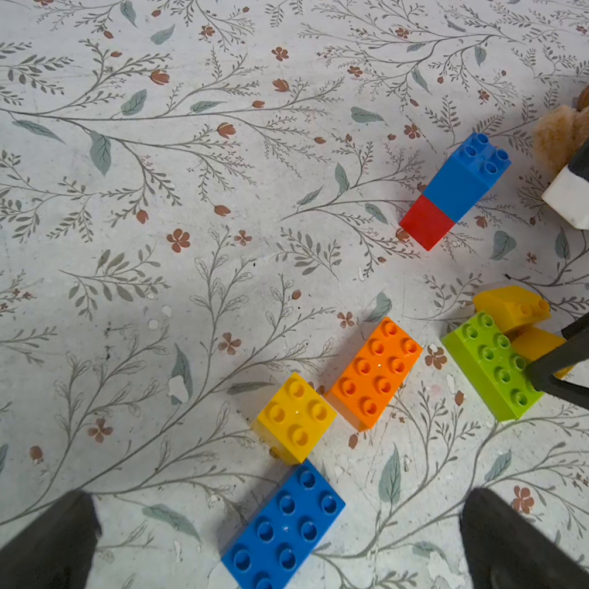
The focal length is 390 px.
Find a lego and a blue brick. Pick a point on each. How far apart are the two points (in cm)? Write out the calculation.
Lego: pixel (376, 372), depth ~ 24.2 cm
Blue brick: pixel (267, 555), depth ~ 19.7 cm
Difference in the image plane ~ 10.0 cm
Depth difference = 24.2 - 19.7 = 4.5 cm
Total distance = sqrt(difference in the image plane**2 + depth difference**2) = sqrt(10.0**2 + 4.5**2) = 11.0 cm
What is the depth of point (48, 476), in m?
0.209
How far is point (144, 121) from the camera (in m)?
0.309
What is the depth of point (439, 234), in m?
0.291
